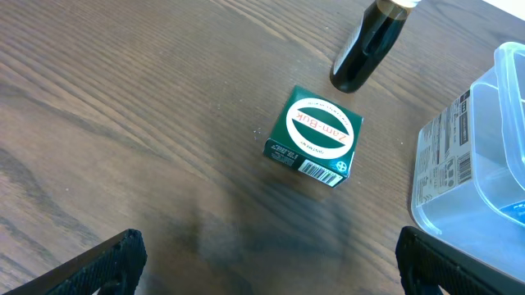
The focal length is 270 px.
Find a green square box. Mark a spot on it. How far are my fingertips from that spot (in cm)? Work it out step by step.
Where the fingertips would meet: pixel (261, 242), depth ≈ 9.5 cm
Green square box: pixel (312, 140), depth ≈ 20.0 cm
Ahead = object depth − fingertip depth = 20.0 − 9.5 = 10.5 cm
Right of the fingertips ≈ 3.7 cm
Down from the fingertips ≈ -4.0 cm
Straight-line distance = √(ahead² + right² + down²) = √(10.5² + 3.7² + (-4.0)²) = 11.8 cm
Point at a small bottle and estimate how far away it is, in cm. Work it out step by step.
Pixel: (369, 44)
Edge pixels: (355, 30), (388, 50)
Size in the image = √((388 − 355)² + (50 − 30)²) = 39 px
Physical size ≈ 3.3 cm
Depth = focal length × physical size / size in the image = 270 × 3.3 / 39 = 22.8 cm
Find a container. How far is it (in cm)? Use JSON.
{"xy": [467, 208], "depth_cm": 16.5}
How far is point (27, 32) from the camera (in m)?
0.22
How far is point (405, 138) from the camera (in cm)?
25.8
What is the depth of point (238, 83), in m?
0.24
